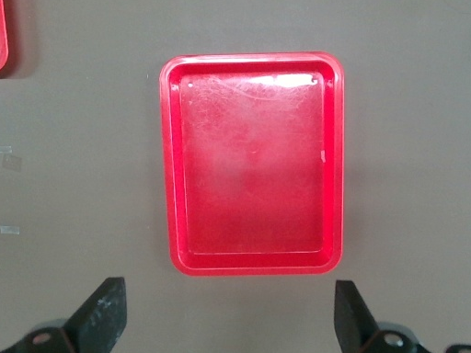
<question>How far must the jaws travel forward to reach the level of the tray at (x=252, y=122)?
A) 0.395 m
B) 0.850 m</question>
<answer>A</answer>
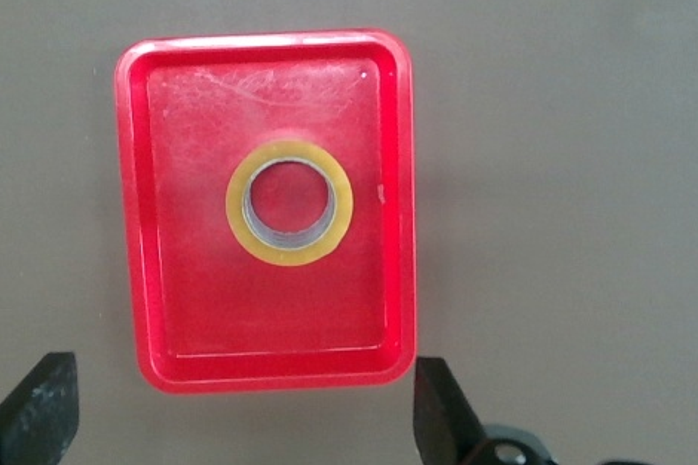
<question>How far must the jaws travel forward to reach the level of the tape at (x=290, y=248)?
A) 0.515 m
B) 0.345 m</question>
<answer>B</answer>
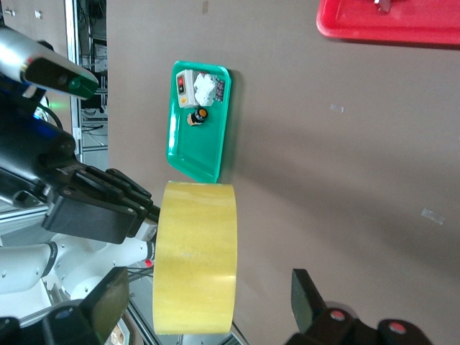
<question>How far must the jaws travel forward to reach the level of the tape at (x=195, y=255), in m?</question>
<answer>0.009 m</answer>
